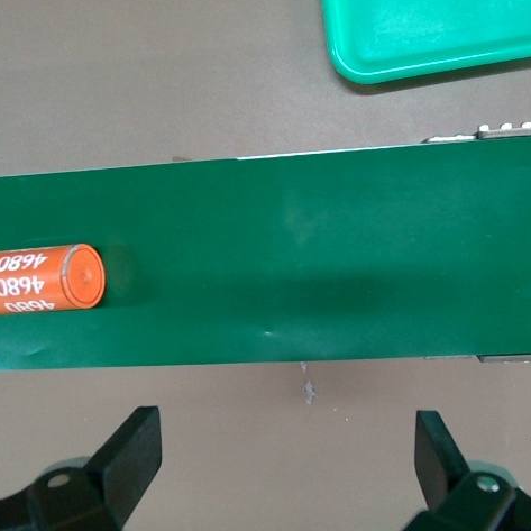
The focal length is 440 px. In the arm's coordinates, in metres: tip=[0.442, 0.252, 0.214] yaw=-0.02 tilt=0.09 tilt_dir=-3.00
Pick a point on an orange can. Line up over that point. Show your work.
Orange can: pixel (49, 278)
Going straight down, the gripper lands at: (322, 320)
Gap right in the image ≈ -0.174 m
Gap up in the image ≈ 0.036 m
Image right, in the arm's axes = (cos(yaw), sin(yaw)) = (cos(-0.02), sin(-0.02)) = (1.000, -0.020)
Image up, in the arm's axes = (-sin(yaw), cos(yaw)) = (0.020, 1.000)
Move = gap right × image right + gap up × image up = -0.174 × (1.000, -0.020) + 0.036 × (0.020, 1.000) = (-0.173, 0.039) m
Goal = tip + move = (0.442, 0.252) + (-0.173, 0.039) = (0.269, 0.291) m
Length of the move = √((-0.173)² + 0.039²) = 0.177 m
Lined up to begin with (within 0.02 m)? 0.177 ≥ 0.02, so no
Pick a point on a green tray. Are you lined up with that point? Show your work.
Green tray: pixel (386, 36)
Going straight down, the gripper lands at: (322, 320)
Gap right in the image ≈ 0.049 m
Gap up in the image ≈ 0.213 m
Image right, in the arm's axes = (cos(yaw), sin(yaw)) = (cos(-0.02), sin(-0.02)) = (1.000, -0.020)
Image up, in the arm's axes = (-sin(yaw), cos(yaw)) = (0.020, 1.000)
Move = gap right × image right + gap up × image up = 0.049 × (1.000, -0.020) + 0.213 × (0.020, 1.000) = (0.053, 0.212) m
Goal = tip + move = (0.442, 0.252) + (0.053, 0.212) = (0.495, 0.464) m
Length of the move = √(0.053² + 0.212²) = 0.219 m
Lined up (within 0.02 m)? 0.219 ≥ 0.02, so no
